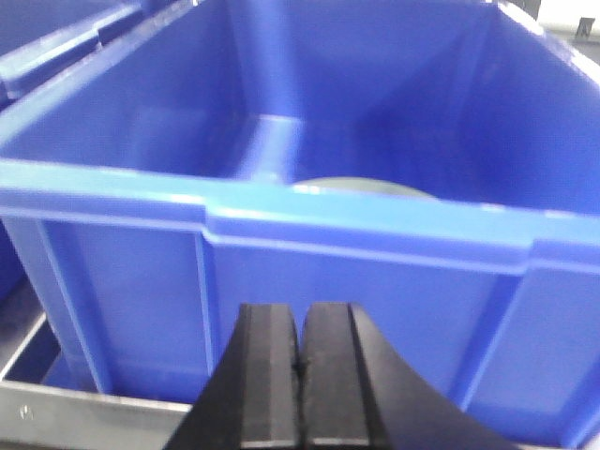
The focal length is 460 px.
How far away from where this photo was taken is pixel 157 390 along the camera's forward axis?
0.268 metres

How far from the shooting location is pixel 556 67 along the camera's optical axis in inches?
14.30

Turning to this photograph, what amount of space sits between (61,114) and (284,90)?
385 millimetres

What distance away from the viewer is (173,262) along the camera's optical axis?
198mm

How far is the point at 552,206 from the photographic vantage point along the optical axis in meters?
0.350

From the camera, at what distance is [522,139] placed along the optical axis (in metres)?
0.413

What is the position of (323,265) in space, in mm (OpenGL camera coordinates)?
(10, -22, -178)

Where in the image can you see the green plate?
(361, 186)

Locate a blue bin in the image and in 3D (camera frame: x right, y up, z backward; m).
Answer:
[282,216], at (-0.006, -0.003, -0.169)

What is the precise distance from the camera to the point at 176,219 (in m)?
0.173

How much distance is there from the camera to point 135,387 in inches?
10.73

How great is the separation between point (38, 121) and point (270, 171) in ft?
0.978

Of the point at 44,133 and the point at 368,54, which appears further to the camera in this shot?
the point at 368,54

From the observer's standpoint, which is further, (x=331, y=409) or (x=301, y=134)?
(x=301, y=134)

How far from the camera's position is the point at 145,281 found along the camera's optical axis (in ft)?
0.695

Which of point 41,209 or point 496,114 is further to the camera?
point 496,114

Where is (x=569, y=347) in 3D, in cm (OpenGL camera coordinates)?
(12.1, -6.2, -20.8)

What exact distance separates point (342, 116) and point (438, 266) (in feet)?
1.513

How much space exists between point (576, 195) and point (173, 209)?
0.911 ft
